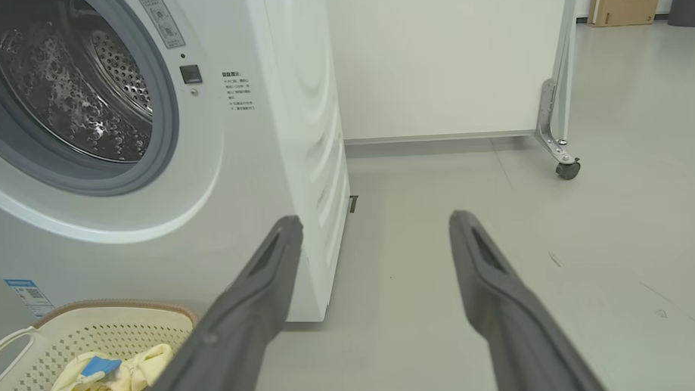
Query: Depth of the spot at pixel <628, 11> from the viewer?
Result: approx. 237.9 centimeters
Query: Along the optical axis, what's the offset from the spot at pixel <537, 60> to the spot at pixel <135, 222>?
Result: approx. -37.4 centimeters
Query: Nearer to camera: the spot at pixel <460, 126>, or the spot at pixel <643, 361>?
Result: the spot at pixel <643, 361>
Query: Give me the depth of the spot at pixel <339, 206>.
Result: approx. 84.4 centimeters
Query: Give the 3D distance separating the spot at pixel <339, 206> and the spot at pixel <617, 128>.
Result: approx. 100.5 centimeters
